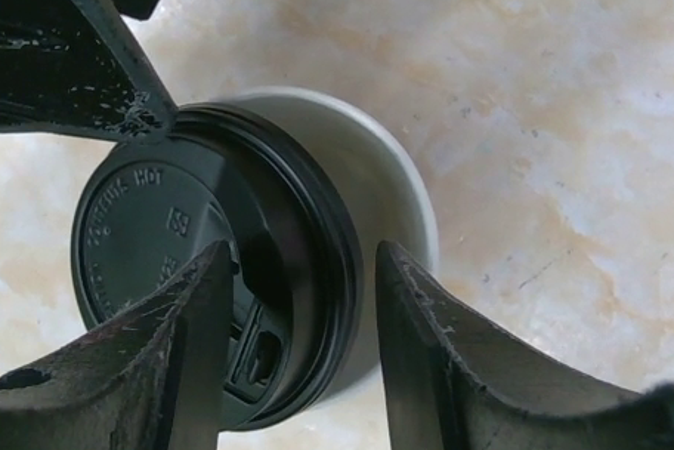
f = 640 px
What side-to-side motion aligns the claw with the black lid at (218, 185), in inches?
Best guess: 0.8in to the left.
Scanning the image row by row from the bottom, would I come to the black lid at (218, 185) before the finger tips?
No.
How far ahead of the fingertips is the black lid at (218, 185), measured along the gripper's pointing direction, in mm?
Roughly 15mm.
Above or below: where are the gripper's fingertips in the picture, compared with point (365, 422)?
In the picture, the gripper's fingertips are above point (365, 422).
